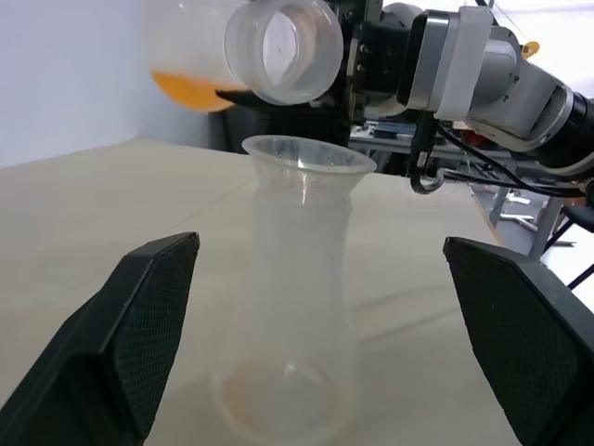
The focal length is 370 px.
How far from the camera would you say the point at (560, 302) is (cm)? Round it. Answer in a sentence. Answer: Looking through the camera, the point at (560, 302) is about 6 cm away.
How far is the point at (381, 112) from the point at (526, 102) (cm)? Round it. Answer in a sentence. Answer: Measured in 3D, the distance from the point at (381, 112) to the point at (526, 102) is 10 cm.
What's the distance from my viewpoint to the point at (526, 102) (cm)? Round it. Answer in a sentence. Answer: In this image, the depth of the point at (526, 102) is roughly 23 cm.
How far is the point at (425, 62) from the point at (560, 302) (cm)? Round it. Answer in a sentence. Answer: The distance from the point at (425, 62) to the point at (560, 302) is 17 cm.
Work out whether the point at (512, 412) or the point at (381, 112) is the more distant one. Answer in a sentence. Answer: Of the point at (512, 412) and the point at (381, 112), the one farther from the camera is the point at (381, 112).
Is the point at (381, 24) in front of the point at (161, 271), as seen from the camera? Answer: no
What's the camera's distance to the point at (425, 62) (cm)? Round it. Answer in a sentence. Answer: From the lens, the point at (425, 62) is about 19 cm away.
